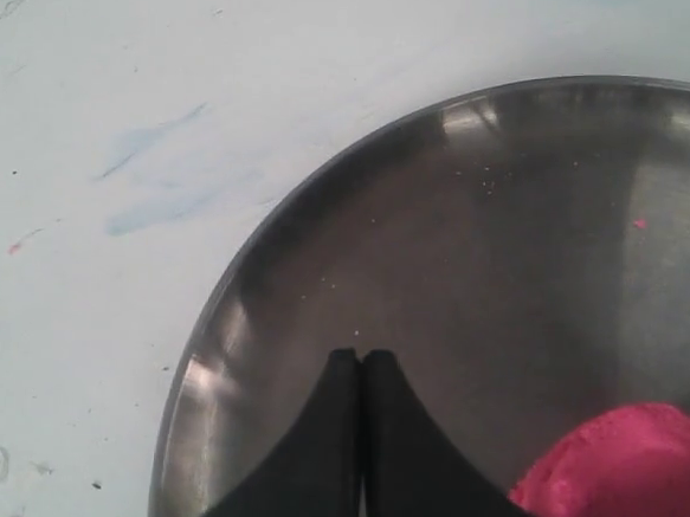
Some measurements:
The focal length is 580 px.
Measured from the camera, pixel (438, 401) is 17.7 cm away.
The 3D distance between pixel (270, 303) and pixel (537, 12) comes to 18.2 cm.
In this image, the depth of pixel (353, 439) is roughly 8.5 cm.
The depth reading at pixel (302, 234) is 20.5 cm.
